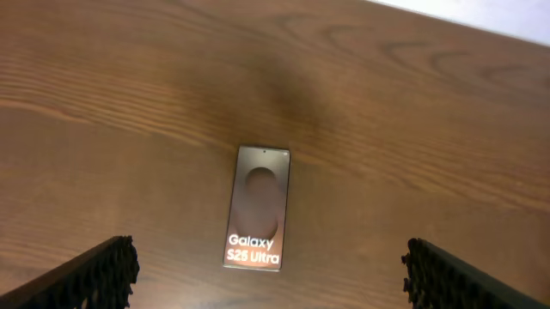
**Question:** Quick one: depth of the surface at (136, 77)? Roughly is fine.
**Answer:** 414 millimetres from the camera.

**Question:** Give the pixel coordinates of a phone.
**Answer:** (260, 206)

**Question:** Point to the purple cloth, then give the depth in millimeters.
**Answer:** I don't see the purple cloth anywhere in the frame.

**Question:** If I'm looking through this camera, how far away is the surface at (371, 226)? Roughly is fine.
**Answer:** Around 400 millimetres.

